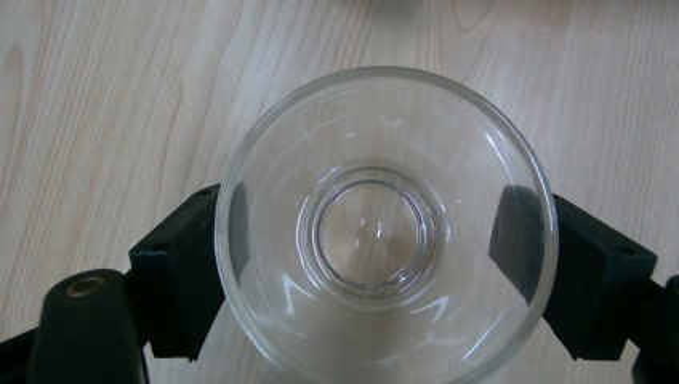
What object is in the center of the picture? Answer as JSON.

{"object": "clear glass bowl"}

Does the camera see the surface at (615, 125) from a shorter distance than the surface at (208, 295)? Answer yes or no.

No.

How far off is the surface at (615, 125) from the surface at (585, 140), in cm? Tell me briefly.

The distance of the surface at (585, 140) from the surface at (615, 125) is about 1.5 cm.

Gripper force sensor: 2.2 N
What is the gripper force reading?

2.2 N

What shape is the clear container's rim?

Round, like a circle

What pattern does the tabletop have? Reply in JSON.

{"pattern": "wood grain"}

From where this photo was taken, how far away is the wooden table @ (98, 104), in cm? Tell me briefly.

From where the picture was taken, the wooden table @ (98, 104) is about 17.3 cm away.

